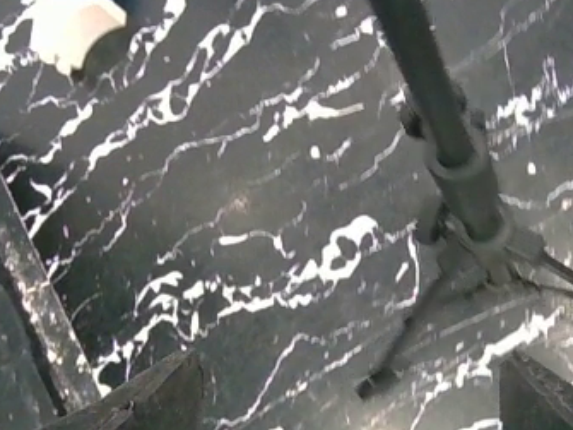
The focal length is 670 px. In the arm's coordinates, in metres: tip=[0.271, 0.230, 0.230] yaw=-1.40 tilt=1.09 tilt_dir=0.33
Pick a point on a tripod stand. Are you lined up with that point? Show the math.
Tripod stand: pixel (466, 189)
Going straight down, the gripper lands at: (475, 398)
Gap right in the picture ≈ 0.018 m
Gap up in the picture ≈ 0.063 m
Picture right, in the arm's axes = (cos(yaw), sin(yaw)) = (cos(-1.40), sin(-1.40)) = (0.170, -0.985)
Picture up, in the arm's axes = (-sin(yaw), cos(yaw)) = (0.985, 0.170)
Move = gap right × picture right + gap up × picture up = 0.018 × (0.170, -0.985) + 0.063 × (0.985, 0.170) = (0.065, -0.007) m
New position = tip + move = (0.271, 0.230) + (0.065, -0.007) = (0.336, 0.223) m
Distance to move = √(0.065² + (-0.007)²) = 0.065 m
Lined up (within 0.02 m)? 0.065 ≥ 0.02, so no
